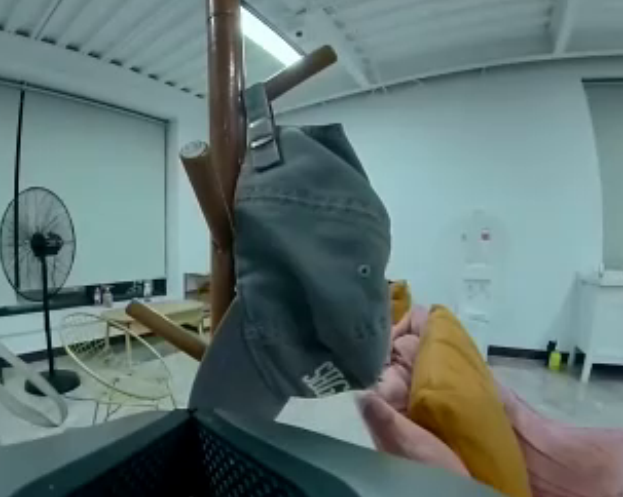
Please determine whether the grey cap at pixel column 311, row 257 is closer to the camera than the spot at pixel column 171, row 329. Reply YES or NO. YES
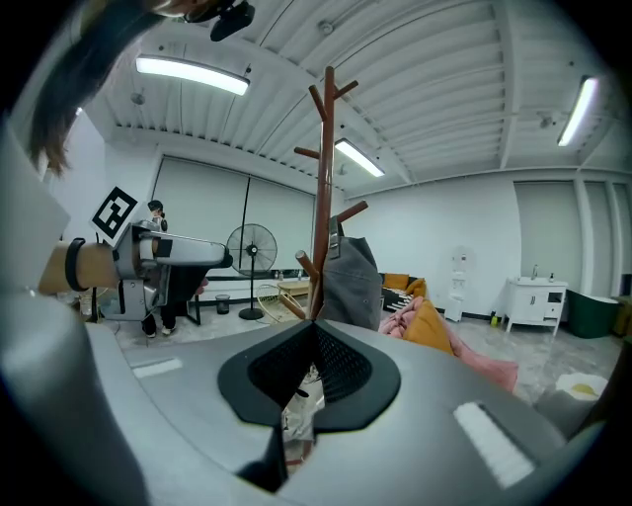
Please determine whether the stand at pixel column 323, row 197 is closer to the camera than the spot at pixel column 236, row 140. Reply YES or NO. YES
